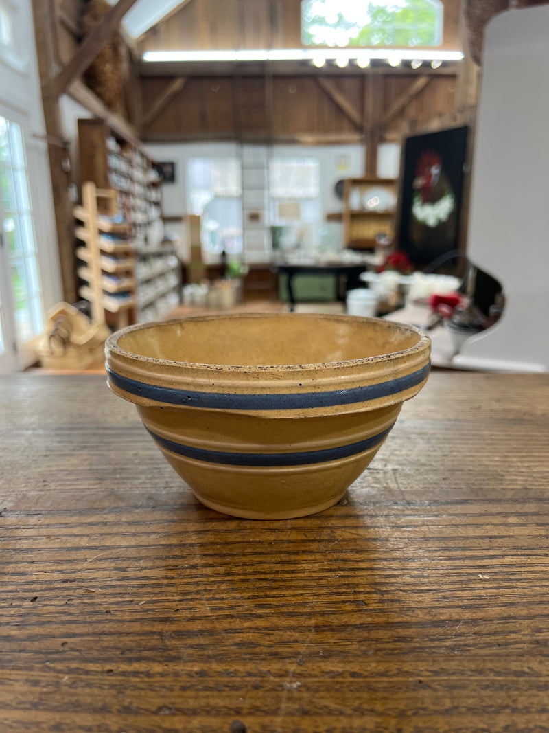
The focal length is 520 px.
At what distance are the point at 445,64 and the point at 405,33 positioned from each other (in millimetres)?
837

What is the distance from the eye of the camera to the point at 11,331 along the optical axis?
363 centimetres

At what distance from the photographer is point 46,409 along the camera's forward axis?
2.70 feet

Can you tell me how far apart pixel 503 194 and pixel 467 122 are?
3.79 meters

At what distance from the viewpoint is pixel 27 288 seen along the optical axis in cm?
399

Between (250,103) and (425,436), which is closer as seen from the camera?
(425,436)

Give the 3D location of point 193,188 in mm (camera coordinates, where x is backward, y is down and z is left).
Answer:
(-8711, -3001, 1361)

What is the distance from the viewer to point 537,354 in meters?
1.58

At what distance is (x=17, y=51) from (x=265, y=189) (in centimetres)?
499

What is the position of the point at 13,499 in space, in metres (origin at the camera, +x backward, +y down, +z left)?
(-0.54, 0.14, 0.28)

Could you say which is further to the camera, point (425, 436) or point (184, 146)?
point (184, 146)

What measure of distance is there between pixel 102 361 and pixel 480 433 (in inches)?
141

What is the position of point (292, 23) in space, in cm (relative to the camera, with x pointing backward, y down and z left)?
(-777, -516, -27)

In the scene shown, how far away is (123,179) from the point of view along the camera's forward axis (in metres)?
5.95

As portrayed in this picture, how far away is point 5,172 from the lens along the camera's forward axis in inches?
142

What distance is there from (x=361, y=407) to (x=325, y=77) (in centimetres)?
915

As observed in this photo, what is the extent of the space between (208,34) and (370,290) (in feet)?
20.0

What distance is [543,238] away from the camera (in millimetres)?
1499

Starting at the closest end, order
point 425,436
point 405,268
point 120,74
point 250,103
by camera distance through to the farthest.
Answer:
1. point 425,436
2. point 405,268
3. point 120,74
4. point 250,103

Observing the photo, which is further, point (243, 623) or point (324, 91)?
point (324, 91)

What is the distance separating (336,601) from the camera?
39cm

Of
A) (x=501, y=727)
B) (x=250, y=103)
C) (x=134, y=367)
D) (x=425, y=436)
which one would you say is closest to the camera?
(x=501, y=727)

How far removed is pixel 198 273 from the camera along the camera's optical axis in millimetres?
8477
